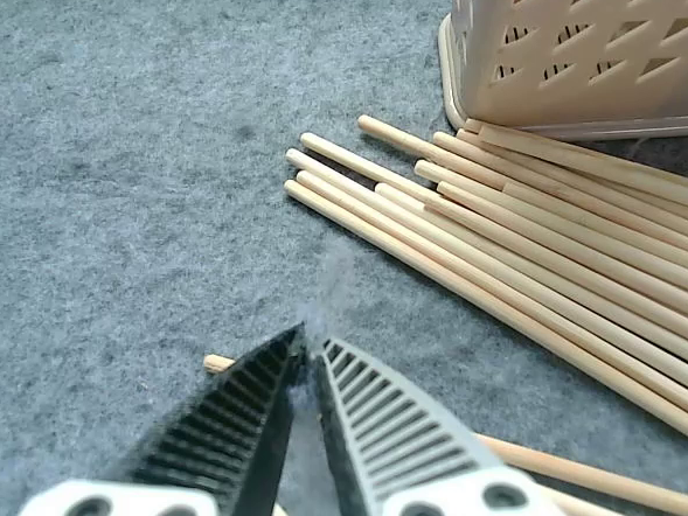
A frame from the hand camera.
Prompt: Give an estimate of the distance between the spot at pixel (463, 99) and the spot at pixel (509, 68). I need it in cm.
Response: ~2.8 centimeters

Prompt: Give an estimate of the distance between the spot at pixel (551, 57) and the spot at pixel (622, 506). I need it in cm.
Response: ~13.3 centimeters

Prompt: Give an estimate of the distance between the spot at pixel (345, 388) and the spot at pixel (382, 213). I need it in cm.
Response: ~9.1 centimeters

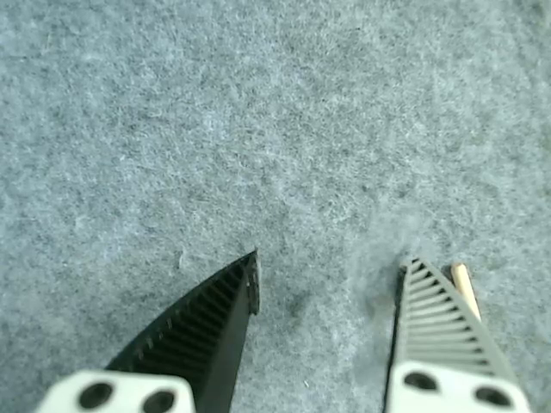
Prompt: Give an estimate of the distance between the spot at pixel (381, 108) and the spot at pixel (95, 81). I need it in cm.
Response: ~10.5 centimeters

Prompt: Give an estimate of the distance between the spot at pixel (352, 91) and the spot at pixel (182, 15). I need it in cm.
Response: ~6.7 centimeters

Prompt: Give an estimate of the distance between the spot at pixel (148, 262) and the spot at pixel (473, 12). I need it in cm.
Response: ~15.4 centimeters

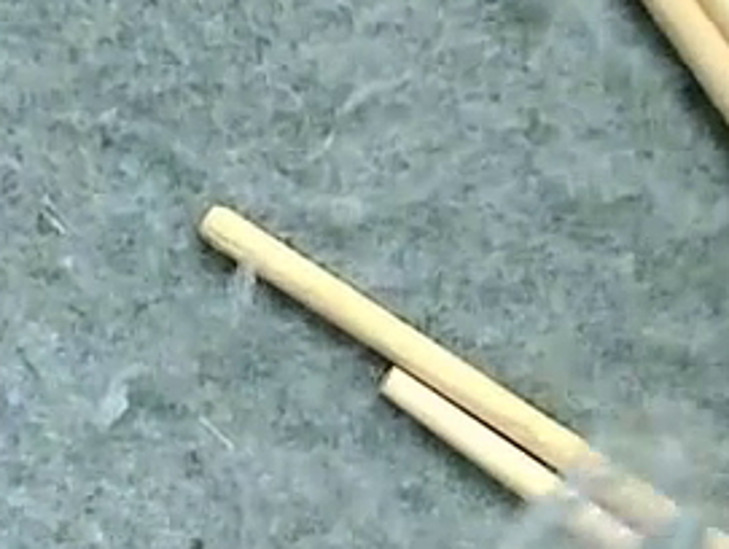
Prompt: Give an estimate of the distance between the spot at pixel (703, 378) and the spot at pixel (106, 111). I need it in cm.
Response: ~9.5 centimeters

Prompt: Give an estimate of the distance between the spot at pixel (165, 257) and the spot at pixel (727, 122). I need it in cm.
Response: ~8.1 centimeters

Prompt: Give an estimate of the distance between the spot at pixel (501, 361) and the spot at pixel (90, 12). I need it in cm.
Response: ~7.7 centimeters

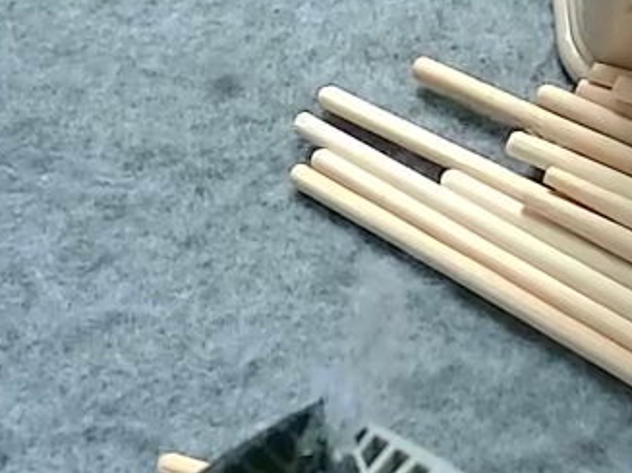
Prompt: Give an estimate of the distance between the spot at pixel (157, 217) and the spot at pixel (544, 101). I need it in cm.
Response: ~9.2 centimeters

Prompt: Give an estimate of the distance between the spot at pixel (426, 147) and the spot at pixel (600, 277). I need it in cm.
Response: ~4.9 centimeters

Prompt: Give an estimate of the distance between the spot at pixel (33, 8) and the spot at pixel (182, 45). I need it in cm.
Response: ~4.4 centimeters

